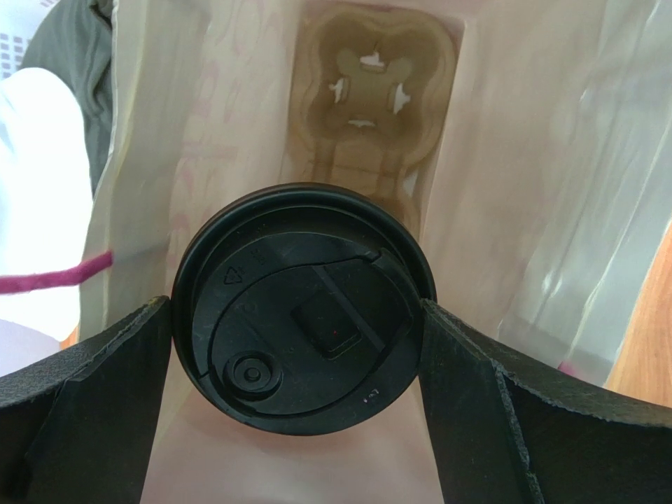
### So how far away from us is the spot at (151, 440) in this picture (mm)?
Somewhere near 121 mm.

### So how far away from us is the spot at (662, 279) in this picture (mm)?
Somewhere near 302 mm.

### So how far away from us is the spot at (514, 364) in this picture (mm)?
Somewhere near 96 mm.

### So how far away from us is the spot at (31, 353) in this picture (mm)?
Somewhere near 597 mm.

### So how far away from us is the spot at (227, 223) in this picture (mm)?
Somewhere near 134 mm.

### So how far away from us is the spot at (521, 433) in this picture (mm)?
Somewhere near 83 mm.

